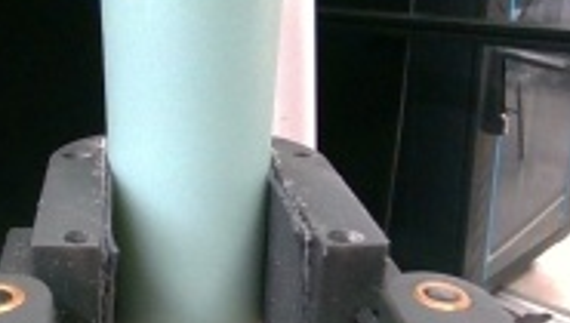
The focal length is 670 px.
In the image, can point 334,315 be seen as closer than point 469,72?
Yes

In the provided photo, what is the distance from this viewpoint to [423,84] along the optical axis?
1502mm

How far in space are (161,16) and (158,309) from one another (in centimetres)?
3.9

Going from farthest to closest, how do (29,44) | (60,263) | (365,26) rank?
1. (365,26)
2. (29,44)
3. (60,263)

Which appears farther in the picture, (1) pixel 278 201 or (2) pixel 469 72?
(2) pixel 469 72

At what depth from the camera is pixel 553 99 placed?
1.88 meters

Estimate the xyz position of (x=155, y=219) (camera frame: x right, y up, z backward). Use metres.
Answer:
(-0.017, -0.008, -0.087)

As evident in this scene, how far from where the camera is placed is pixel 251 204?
0.09 metres

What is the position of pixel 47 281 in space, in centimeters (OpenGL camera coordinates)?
(-2.7, -1.4, -7.2)

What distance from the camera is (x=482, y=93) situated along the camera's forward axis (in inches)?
59.19

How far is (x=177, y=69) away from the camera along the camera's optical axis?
8.2 cm

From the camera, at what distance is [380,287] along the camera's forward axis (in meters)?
0.08

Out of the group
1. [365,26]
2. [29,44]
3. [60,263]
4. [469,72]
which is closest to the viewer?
[60,263]

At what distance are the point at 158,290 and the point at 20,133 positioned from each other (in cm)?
118.1

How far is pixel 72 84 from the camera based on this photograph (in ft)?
4.02

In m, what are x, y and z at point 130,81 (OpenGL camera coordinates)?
(-0.020, 0.010, -0.084)

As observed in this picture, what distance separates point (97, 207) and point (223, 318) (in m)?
0.03

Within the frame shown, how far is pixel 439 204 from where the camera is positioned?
1.59 m

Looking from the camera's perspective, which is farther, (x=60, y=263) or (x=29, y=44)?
(x=29, y=44)

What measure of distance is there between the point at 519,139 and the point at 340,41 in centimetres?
60.8

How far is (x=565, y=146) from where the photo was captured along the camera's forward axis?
2.04 metres

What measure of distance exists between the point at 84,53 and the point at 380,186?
71.3 centimetres
